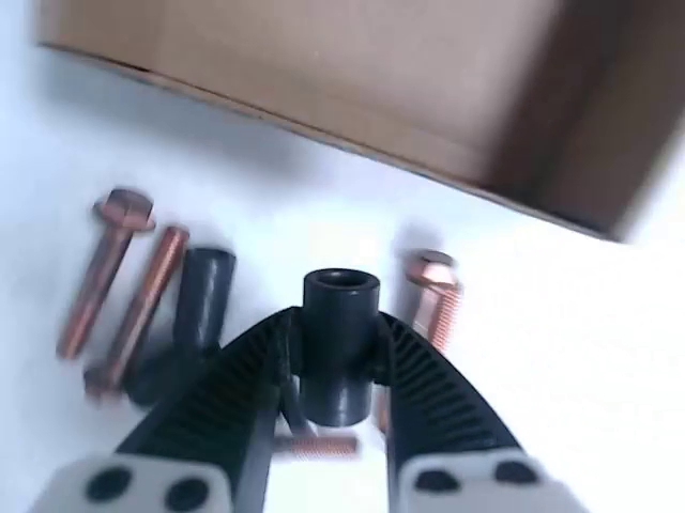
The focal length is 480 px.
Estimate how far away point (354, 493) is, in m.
0.20
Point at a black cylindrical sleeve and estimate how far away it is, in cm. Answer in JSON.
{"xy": [340, 295], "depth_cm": 12.0}
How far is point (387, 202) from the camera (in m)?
0.17
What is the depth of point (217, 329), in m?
0.17
